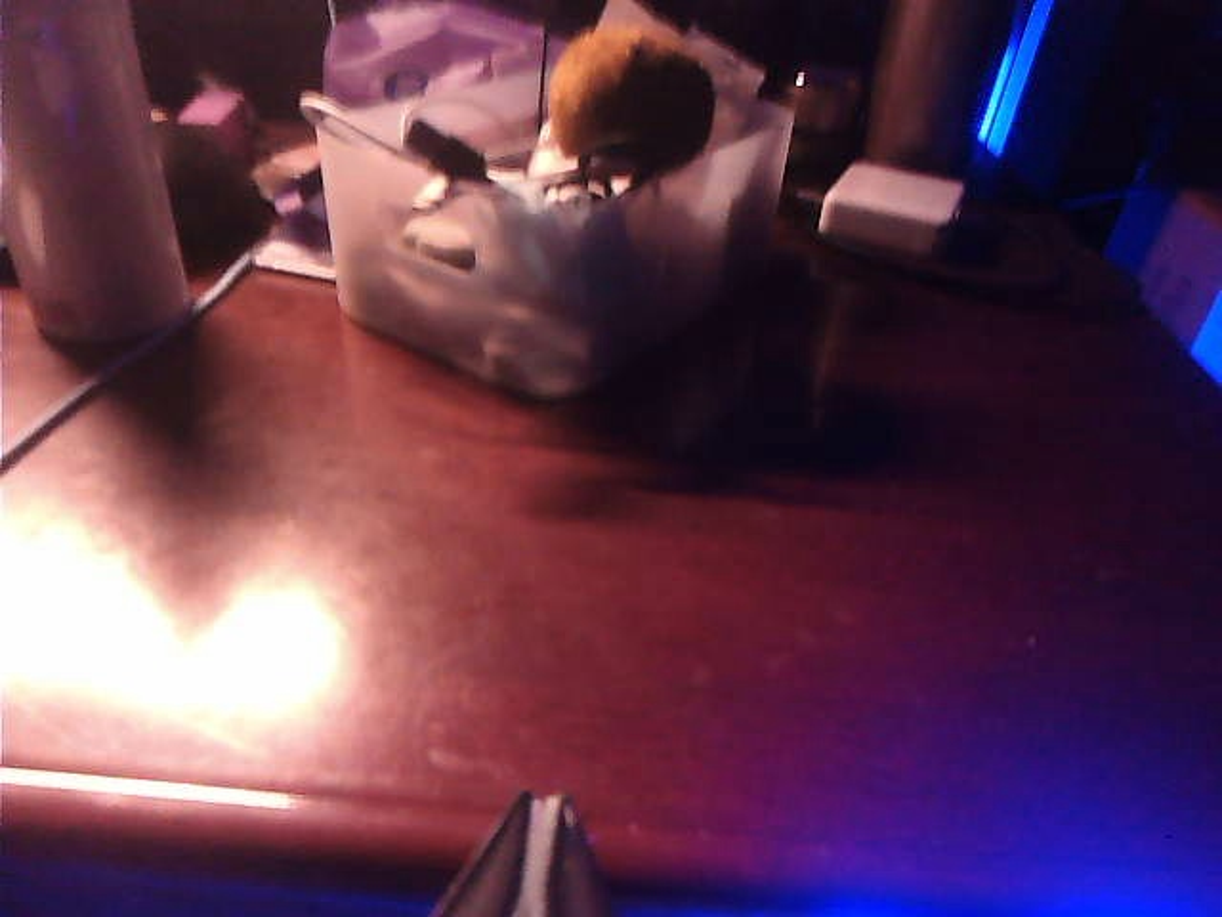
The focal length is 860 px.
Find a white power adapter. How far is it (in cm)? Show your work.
Location: (888, 209)
Edges: (826, 196), (951, 222)
Size in pixels = √((951 - 826)² + (222 - 196)²) = 128 px
Actual size ≈ 7.6 cm
Distance = focal length × actual size / size in pixels = 860 × 7.6 / 128 = 51.1 cm
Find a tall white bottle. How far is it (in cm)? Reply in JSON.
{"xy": [86, 201], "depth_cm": 35.2}
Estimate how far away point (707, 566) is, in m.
0.298
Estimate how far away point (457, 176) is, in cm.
32.3
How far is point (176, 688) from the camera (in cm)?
24.2
